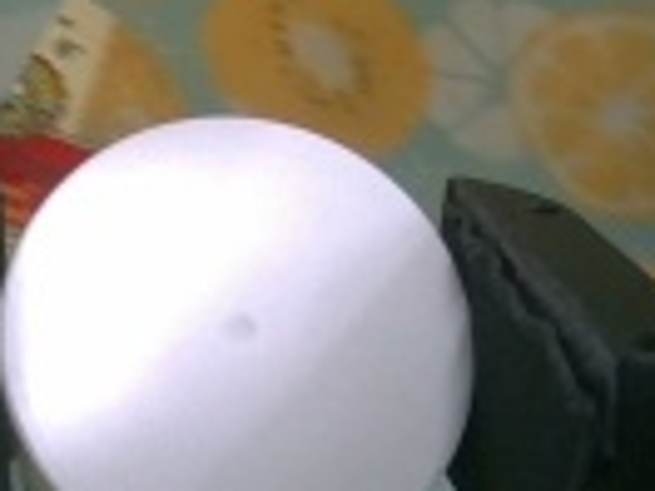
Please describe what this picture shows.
A large, round, white object with a small mark near its centre is seen close up beside a dark, angular object, above a surface with a fruit pattern.

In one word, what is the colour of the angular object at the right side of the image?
Black

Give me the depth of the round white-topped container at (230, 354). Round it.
8 centimetres

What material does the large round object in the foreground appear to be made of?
Possibly smooth plastic

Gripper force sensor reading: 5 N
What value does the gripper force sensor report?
5 N

